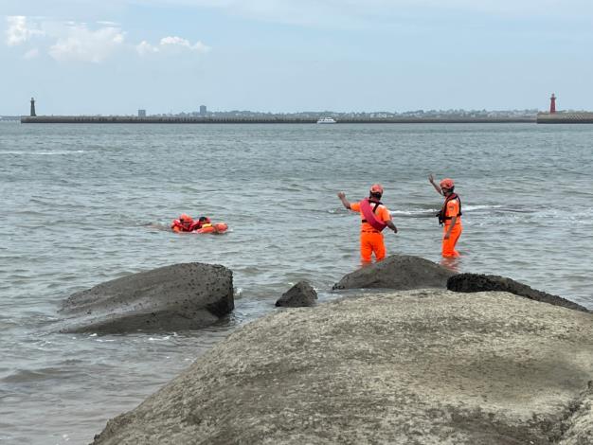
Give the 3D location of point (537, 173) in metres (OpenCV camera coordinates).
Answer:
(12.31, -2.49, 46.09)

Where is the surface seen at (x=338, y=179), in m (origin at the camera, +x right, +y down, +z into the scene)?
(2.02, -2.07, 43.28)

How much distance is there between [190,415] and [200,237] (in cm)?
1646

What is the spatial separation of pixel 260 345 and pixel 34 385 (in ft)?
13.1

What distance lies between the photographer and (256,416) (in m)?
4.50

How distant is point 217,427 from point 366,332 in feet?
4.20

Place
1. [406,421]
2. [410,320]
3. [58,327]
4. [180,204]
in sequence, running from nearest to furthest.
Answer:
[406,421] < [410,320] < [58,327] < [180,204]

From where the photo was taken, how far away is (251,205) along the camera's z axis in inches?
1185

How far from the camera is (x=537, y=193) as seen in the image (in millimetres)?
34094

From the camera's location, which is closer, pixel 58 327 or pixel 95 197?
pixel 58 327

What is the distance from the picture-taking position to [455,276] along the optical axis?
30.7 feet

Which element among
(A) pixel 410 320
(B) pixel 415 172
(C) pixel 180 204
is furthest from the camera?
(B) pixel 415 172

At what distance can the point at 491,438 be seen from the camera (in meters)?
4.23

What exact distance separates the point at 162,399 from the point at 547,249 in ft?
48.6

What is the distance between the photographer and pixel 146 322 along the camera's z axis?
10.7 m

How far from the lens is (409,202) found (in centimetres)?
3114

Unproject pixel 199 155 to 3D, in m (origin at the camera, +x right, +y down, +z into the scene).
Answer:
(-7.56, -5.20, 70.25)

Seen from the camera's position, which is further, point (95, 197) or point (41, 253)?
point (95, 197)

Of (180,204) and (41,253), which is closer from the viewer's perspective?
(41,253)

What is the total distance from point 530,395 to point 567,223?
19.6 metres

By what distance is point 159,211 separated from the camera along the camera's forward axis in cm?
2820

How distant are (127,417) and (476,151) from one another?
75273 mm

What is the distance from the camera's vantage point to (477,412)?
14.5 feet
